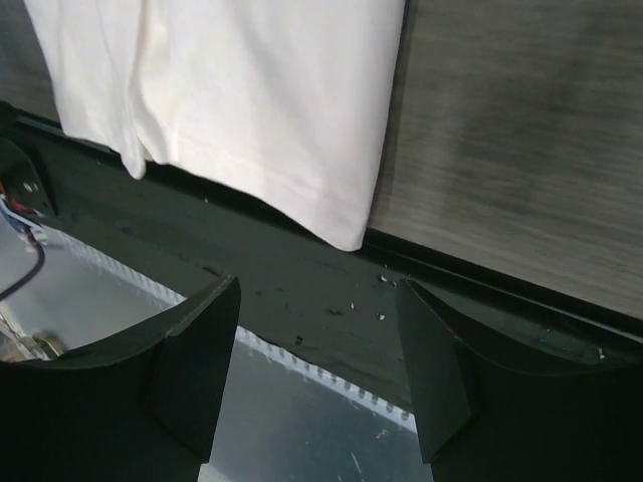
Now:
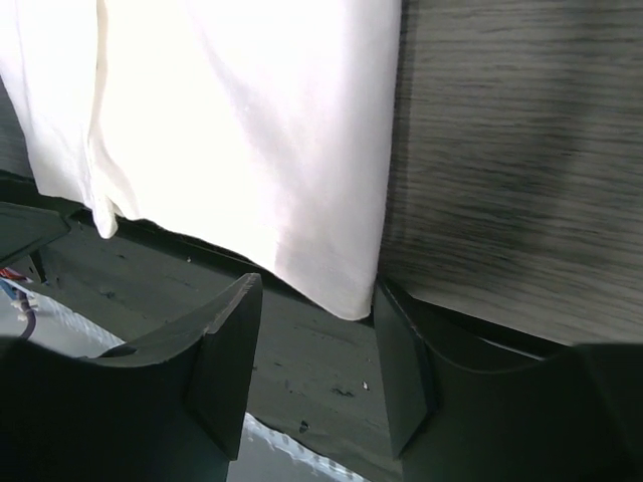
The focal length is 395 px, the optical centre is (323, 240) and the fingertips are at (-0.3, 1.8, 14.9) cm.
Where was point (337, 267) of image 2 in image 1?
[339, 209]
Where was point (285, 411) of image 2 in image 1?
[284, 328]
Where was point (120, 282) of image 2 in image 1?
[136, 218]
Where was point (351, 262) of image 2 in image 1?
[349, 206]
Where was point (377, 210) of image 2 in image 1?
[373, 166]
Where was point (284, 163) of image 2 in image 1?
[301, 125]
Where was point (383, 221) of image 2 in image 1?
[377, 175]
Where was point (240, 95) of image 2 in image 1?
[268, 67]
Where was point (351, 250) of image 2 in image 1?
[350, 197]
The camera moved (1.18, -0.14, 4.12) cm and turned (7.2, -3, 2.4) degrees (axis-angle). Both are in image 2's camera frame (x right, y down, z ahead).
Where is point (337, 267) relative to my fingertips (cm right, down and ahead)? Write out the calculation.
In image 1: (339, 209)
Lens distortion: small
With the camera's turn undone = (339, 209) rotated by (-7.2, 3, -2.4) degrees = (359, 258)
Shift in x = 359 − 337 = 22 px
Pixels from centre = 359 − 323 = 36 px
Depth = (focal length × move right − pixels from centre × move ahead) / shift = (395 × 1.18 − 36 × 4.12) / 22 = (466.1 − 148.32) / 22 = 317.78 / 22 = 14.4 cm
Right of the camera = (x − centre x) × depth / focal length = (337 − 323) × 14.4 / 395 = 0.5 cm
Down from the camera = (y − centre y) × depth / focal length = (267 − 240) × 14.4 / 395 = 1.0 cm
Offset = (right, down, depth) − fingertips = (0.5, 1.0, 14.4) − (-0.3, 1.8, 14.9) = (0.8, -0.8, -0.5) cm
Is that point where the fingertips would close? yes
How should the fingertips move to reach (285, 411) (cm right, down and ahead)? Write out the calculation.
In image 1: (284, 328)
Lens distortion: small
With the camera's turn undone = (284, 328) rotated by (-7.2, 3, -2.4) degrees = (309, 383)
Shift in y = 383 − 411 = -28 px
Pixels from centre = 383 − 240 = 143 px
Depth = (focal length × move down − pixels from centre × move ahead) / shift = (395 × (-0.14) − 143 × 4.12) / (-28) = (-55.3 − 589.16) / (-28) = -644.46 / (-28) = 23.0 cm
Right of the camera = (x − centre x) × depth / focal length = (285 − 323) × 23.0 / 395 = -2.2 cm
Down from the camera = (y − centre y) × depth / focal length = (411 − 240) × 23.0 / 395 = 10.0 cm
Offset = (right, down, depth) − fingertips = (-2.2, 10.0, 23.0) − (-0.3, 1.8, 14.9) = (-1.9, 8.2, 8.1) cm
Is that point where the fingertips would close? no
